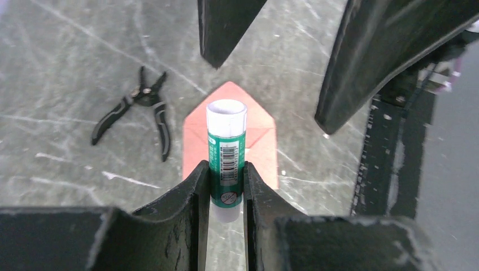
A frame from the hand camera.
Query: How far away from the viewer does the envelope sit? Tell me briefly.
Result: The depth is 434 millimetres.
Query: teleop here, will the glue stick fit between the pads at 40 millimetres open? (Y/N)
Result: Y
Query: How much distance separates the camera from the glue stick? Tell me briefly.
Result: The camera is 114 millimetres from the glue stick.
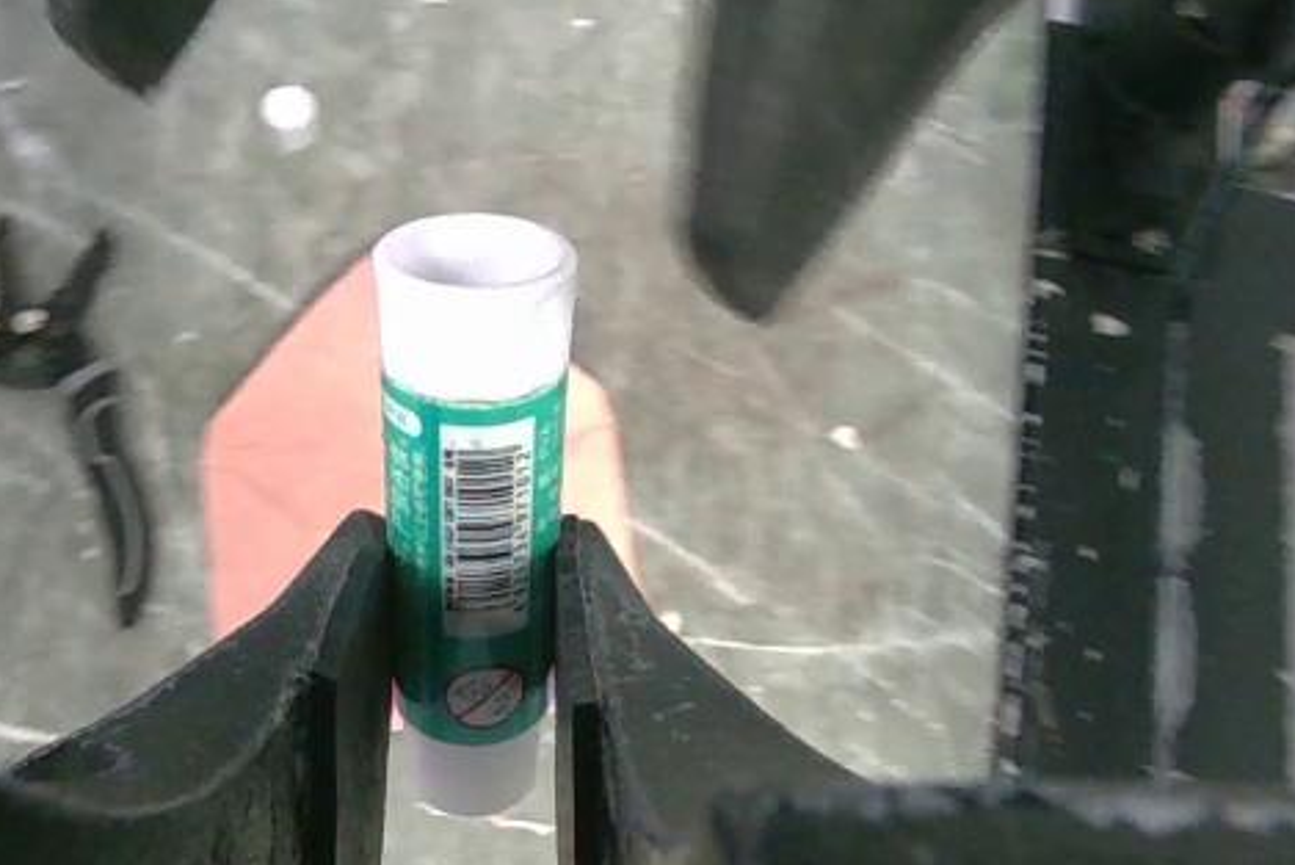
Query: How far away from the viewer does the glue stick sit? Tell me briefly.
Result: The depth is 116 millimetres.
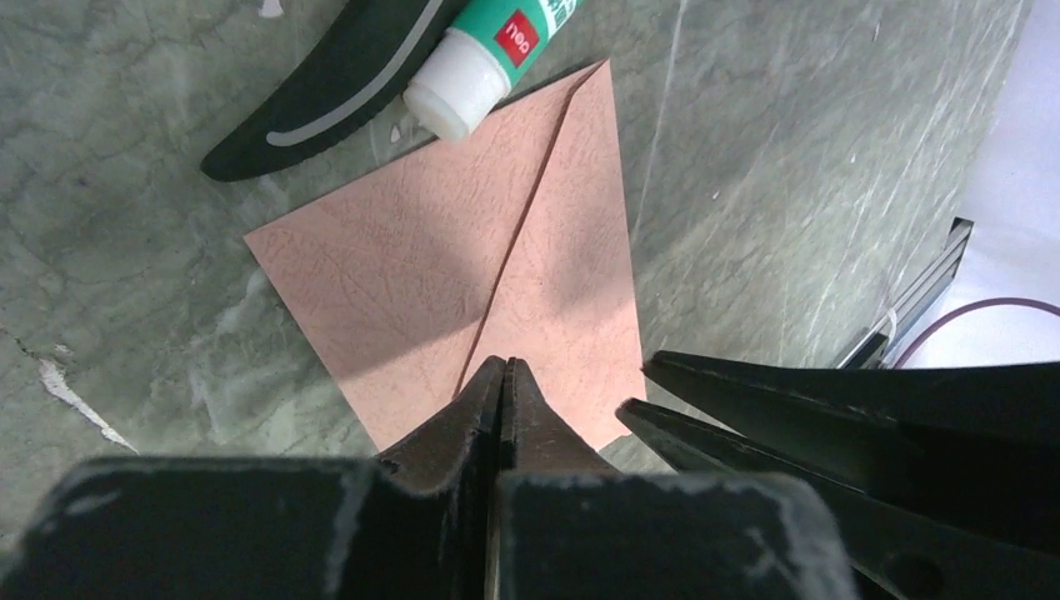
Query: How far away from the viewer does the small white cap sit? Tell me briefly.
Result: The depth is 115 millimetres.
